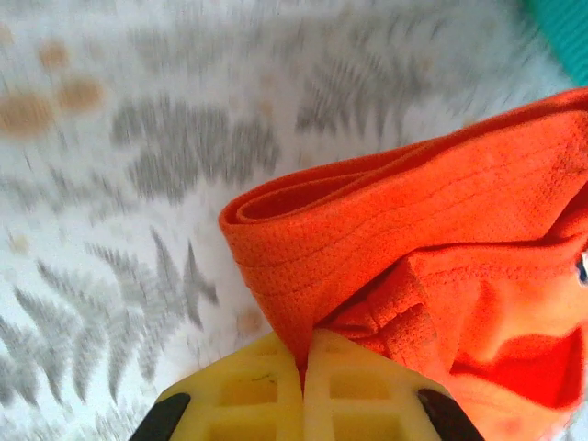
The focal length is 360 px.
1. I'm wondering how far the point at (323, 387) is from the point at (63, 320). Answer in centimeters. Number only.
22.8
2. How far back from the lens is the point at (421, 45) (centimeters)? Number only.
37.4
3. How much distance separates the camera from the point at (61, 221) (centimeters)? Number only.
24.3
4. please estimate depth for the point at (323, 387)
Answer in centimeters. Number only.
6.6
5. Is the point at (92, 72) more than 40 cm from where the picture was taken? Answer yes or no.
No.
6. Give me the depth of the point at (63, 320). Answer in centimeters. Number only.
22.9
